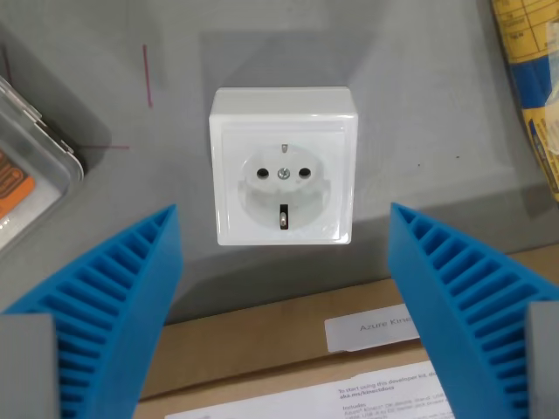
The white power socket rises 51 millimeters from the table.
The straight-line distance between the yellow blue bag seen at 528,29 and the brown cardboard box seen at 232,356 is 206 millimeters.
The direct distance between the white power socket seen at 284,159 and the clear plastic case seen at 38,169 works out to 116 millimeters.
